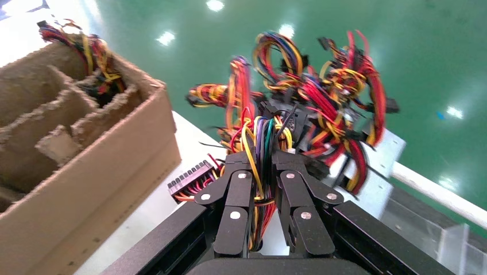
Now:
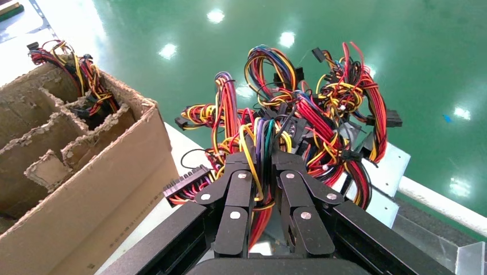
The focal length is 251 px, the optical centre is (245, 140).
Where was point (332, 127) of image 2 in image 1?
[336, 108]
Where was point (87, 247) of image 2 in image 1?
[93, 221]
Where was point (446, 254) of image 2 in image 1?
[432, 235]
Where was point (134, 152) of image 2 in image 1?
[142, 131]
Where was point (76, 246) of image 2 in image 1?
[84, 219]
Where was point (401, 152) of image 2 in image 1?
[397, 138]
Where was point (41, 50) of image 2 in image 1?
[51, 28]
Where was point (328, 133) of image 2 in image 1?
[332, 113]
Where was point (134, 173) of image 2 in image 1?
[140, 152]
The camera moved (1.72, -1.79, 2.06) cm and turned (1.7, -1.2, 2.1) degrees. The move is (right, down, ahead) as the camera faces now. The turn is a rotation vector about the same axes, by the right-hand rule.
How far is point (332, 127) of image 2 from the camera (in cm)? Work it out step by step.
In image 1: (336, 108)
Lens distortion: small
Without the rotation = (336, 108) rotated by (-1.7, 1.2, -2.1) degrees = (341, 112)
Shift in y = 112 - 127 = -15 px
Pixels from centre = 112 - 140 = -28 px
Depth = (focal length * move down - pixels from centre * move ahead) / shift = (251 * (-1.79) - (-28) * 2.06) / (-15) = (-449.29 - (-57.68)) / (-15) = -391.61 / (-15) = 26.1 cm
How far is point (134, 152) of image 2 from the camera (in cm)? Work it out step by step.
In image 1: (142, 131)
Lens distortion: small
Without the rotation = (142, 131) rotated by (-1.7, 1.2, -2.1) degrees = (148, 142)
Shift in x = 148 - 134 = 14 px
Pixels from centre = 148 - 245 = -97 px
Depth = (focal length * move right - pixels from centre * move ahead) / shift = (251 * 1.72 - (-97) * 2.06) / 14 = (431.72 - (-199.82)) / 14 = 631.54 / 14 = 45.1 cm
